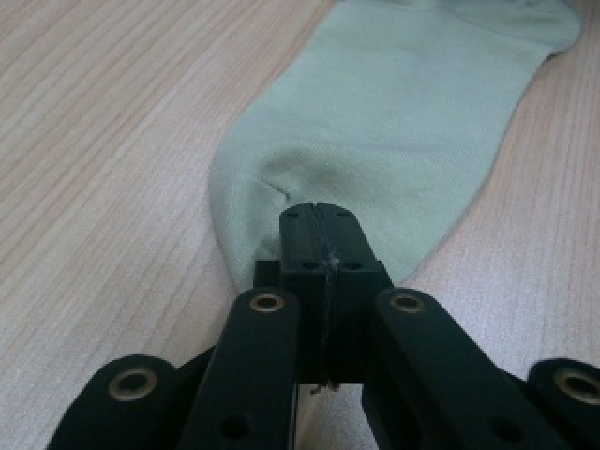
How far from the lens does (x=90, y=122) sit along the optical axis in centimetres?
13.6

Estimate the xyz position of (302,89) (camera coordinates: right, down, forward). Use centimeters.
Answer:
(0.1, -4.7, 14.0)

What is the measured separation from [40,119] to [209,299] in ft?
0.298

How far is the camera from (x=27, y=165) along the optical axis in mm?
125

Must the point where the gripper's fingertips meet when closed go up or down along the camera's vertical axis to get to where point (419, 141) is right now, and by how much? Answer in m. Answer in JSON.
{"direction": "up", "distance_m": 0.033}

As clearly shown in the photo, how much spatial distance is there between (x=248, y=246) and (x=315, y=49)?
9.4cm

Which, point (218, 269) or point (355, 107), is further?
point (355, 107)

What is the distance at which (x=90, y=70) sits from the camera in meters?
0.148

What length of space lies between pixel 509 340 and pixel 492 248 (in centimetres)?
2.7

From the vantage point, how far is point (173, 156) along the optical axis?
13.1cm

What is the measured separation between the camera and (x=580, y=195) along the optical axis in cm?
13.3

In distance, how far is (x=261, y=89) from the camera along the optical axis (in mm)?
148

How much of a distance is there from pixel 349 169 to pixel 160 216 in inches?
2.25

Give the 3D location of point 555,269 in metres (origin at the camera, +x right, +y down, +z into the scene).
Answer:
(0.072, 0.013, 0.119)

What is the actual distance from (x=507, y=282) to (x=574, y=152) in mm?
59

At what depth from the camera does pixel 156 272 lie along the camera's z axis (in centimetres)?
11.0

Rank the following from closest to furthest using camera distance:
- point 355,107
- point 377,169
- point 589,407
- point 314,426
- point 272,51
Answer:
point 589,407, point 314,426, point 377,169, point 355,107, point 272,51

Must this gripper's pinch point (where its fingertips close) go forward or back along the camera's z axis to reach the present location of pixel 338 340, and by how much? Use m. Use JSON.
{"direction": "back", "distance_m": 0.036}

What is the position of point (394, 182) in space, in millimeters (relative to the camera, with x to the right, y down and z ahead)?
(26, -12, 113)

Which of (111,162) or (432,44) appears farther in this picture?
(432,44)

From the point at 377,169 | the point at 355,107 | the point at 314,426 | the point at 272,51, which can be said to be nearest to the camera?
the point at 314,426

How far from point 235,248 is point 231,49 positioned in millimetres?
95

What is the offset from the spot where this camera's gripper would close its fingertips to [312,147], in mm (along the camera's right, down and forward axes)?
(1, -30, 2)

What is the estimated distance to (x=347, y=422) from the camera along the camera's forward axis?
0.094 metres

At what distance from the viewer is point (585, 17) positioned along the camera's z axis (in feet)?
0.597

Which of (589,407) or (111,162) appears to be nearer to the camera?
(589,407)

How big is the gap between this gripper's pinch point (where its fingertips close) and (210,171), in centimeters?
4.1
